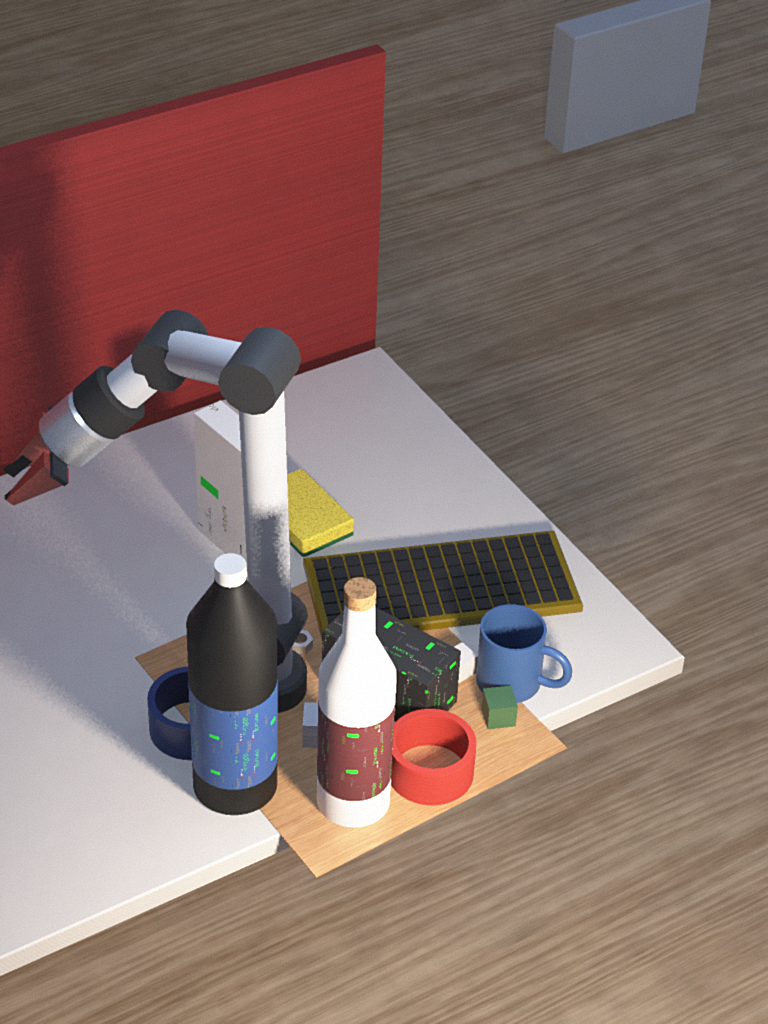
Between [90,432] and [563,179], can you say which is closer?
[90,432]

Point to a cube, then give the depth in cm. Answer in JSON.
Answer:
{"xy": [499, 707], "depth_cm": 224.3}

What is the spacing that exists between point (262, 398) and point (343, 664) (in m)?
0.27

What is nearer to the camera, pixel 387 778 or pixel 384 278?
pixel 387 778

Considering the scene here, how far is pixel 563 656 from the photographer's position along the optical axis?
2.25 m

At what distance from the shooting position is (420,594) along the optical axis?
94.11 inches

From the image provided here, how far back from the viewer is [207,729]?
2.08 m

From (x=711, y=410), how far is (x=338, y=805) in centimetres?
177.9

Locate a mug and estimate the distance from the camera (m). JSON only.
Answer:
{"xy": [516, 652], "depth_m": 2.238}

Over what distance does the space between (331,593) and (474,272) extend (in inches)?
68.73

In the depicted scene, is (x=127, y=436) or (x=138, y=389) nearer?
(x=138, y=389)

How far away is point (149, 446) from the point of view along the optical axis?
2.60m

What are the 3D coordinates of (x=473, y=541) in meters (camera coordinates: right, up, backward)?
(0.105, -0.035, -2.465)

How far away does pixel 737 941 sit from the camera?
2.86 meters

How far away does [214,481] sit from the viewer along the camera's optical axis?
7.878 ft

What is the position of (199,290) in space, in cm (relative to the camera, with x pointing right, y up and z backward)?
(-22.7, 27.2, -258.3)

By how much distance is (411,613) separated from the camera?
2.37 metres

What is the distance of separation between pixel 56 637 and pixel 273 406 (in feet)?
1.59

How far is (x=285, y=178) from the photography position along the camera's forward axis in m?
2.55
